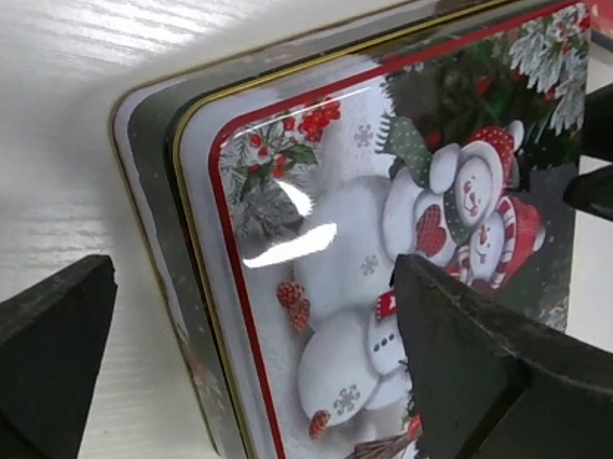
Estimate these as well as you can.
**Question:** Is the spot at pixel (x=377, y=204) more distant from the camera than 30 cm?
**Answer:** nope

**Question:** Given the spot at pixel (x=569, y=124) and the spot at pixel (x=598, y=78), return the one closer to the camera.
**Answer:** spot at pixel (x=569, y=124)

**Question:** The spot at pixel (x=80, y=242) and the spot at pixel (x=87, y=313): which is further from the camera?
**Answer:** spot at pixel (x=80, y=242)

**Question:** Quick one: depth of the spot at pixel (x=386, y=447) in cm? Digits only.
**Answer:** 21.3

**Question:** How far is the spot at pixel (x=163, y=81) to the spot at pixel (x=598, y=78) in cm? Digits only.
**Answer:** 29.6

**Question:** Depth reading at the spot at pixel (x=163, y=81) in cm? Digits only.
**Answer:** 19.2

